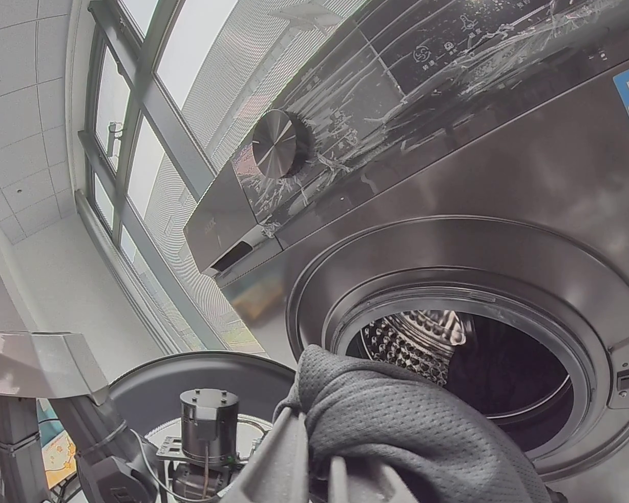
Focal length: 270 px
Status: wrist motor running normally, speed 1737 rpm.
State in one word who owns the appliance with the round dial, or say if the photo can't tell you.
Unknown
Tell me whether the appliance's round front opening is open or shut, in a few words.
It is open
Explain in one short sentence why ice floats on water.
Ice floats because it is less dense than liquid water.
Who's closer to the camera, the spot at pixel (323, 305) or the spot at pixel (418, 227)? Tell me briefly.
The spot at pixel (418, 227).
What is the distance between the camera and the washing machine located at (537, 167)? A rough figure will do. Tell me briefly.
Roughly 13 cm.
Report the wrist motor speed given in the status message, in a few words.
1737 rpm
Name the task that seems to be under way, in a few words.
Loading or unloading laundry
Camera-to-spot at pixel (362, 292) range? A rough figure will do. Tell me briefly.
Estimated at 27 cm.
